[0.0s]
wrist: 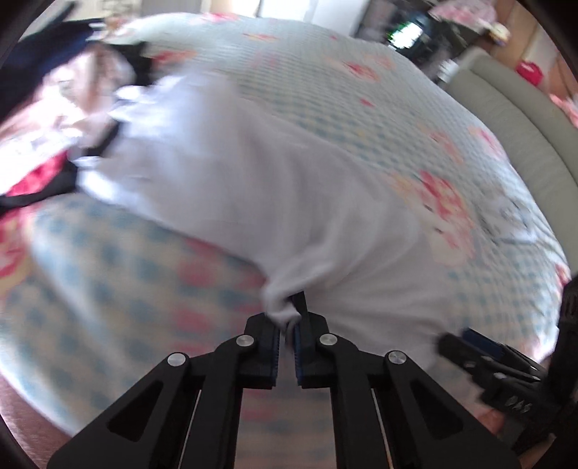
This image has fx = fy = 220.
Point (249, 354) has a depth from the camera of 0.072 m.
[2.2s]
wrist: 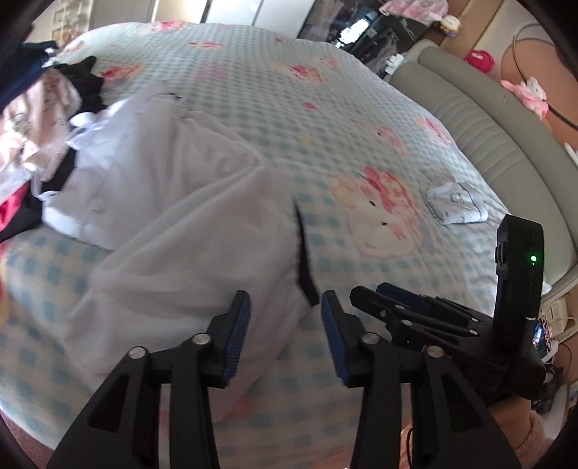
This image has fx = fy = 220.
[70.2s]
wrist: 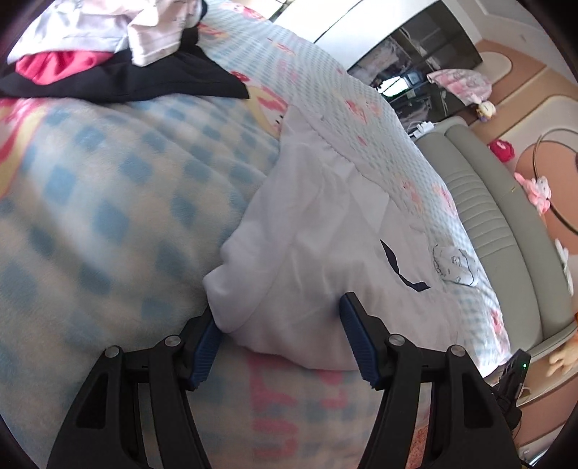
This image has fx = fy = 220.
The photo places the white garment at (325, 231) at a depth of 0.120 m.
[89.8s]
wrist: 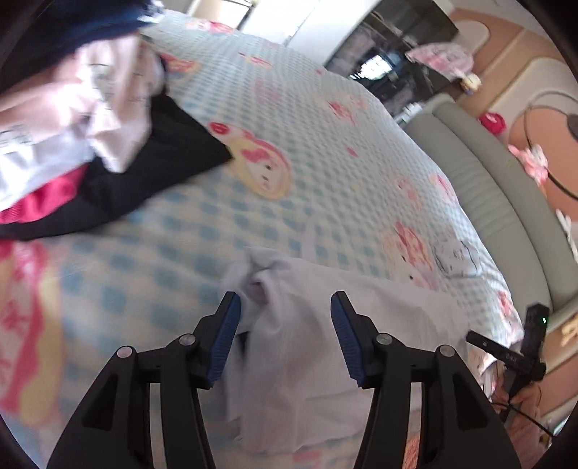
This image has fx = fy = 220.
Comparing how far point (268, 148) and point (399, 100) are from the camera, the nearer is point (268, 148).
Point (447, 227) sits 0.580 m from the camera.
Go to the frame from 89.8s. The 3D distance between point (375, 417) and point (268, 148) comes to 0.321 m.
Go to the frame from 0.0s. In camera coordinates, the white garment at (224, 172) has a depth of 0.150 m.
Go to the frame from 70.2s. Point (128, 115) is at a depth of 0.100 m.
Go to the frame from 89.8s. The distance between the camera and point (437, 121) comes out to 1.062 m.
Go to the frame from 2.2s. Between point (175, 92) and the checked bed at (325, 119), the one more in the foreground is point (175, 92).
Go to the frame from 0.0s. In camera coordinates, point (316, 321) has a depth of 0.093 m.
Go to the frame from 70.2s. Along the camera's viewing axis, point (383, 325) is 0.082 m out.
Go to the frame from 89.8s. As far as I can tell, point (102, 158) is 0.120 m from the camera.
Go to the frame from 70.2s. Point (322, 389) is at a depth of 0.106 m.
